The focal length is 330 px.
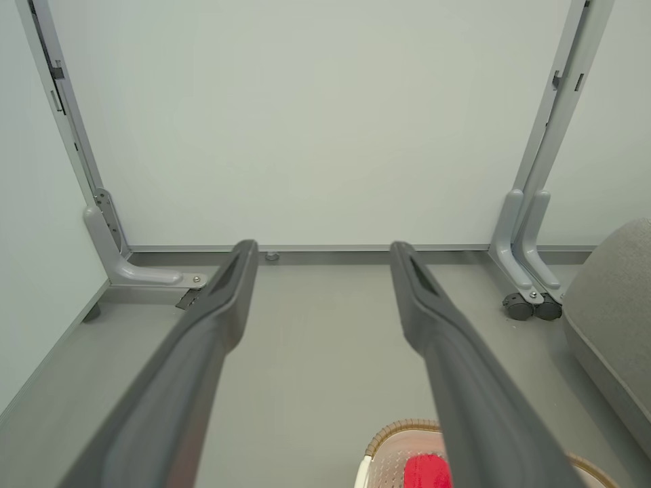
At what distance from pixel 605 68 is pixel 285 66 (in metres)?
0.644

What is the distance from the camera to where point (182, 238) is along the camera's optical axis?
81.6 centimetres

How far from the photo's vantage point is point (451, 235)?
862 millimetres

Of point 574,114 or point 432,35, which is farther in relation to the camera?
point 574,114

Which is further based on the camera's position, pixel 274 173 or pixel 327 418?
pixel 274 173

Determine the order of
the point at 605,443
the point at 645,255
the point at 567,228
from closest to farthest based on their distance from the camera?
the point at 645,255 → the point at 605,443 → the point at 567,228

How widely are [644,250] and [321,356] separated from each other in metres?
0.560

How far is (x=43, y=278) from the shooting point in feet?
1.737

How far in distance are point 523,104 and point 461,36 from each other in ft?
0.661

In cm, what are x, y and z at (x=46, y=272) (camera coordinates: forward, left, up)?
(53.7, 47.3, -4.8)

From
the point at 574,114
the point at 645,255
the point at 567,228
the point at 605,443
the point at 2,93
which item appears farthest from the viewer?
the point at 567,228

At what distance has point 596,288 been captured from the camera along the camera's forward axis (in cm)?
56.3

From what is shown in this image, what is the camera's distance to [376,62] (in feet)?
2.046

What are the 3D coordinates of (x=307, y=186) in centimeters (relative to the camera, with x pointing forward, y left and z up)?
(75.9, 4.1, 13.3)

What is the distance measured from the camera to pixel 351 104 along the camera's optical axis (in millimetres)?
665

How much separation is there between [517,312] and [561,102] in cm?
46.4

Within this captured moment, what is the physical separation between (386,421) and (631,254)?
47.0cm

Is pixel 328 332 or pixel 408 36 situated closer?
pixel 408 36

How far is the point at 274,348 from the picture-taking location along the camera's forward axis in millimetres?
688

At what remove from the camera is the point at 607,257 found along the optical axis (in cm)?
55.0

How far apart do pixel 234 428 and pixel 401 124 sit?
655 mm

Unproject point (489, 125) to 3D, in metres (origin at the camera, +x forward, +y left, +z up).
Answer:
(0.709, -0.352, 0.254)

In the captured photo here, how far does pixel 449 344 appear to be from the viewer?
76 mm
